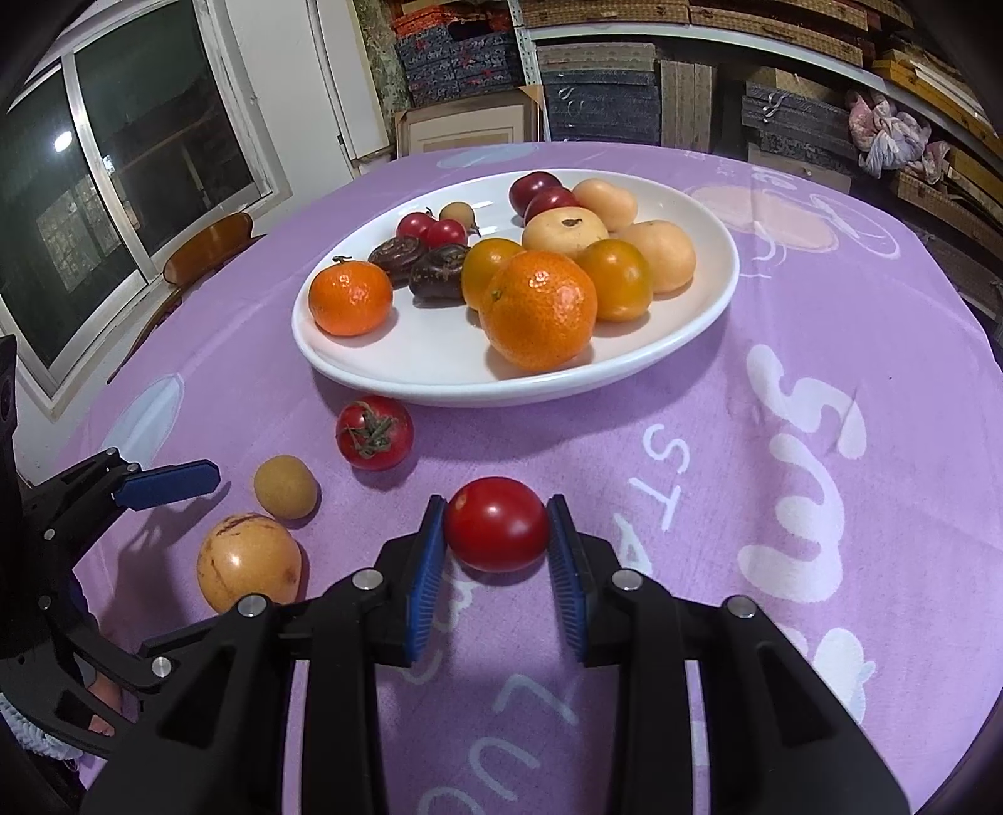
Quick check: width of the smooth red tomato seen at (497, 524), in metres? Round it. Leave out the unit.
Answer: 0.03
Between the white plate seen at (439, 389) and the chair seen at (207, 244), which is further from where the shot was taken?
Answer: chair
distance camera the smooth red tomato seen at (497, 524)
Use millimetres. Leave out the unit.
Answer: 104
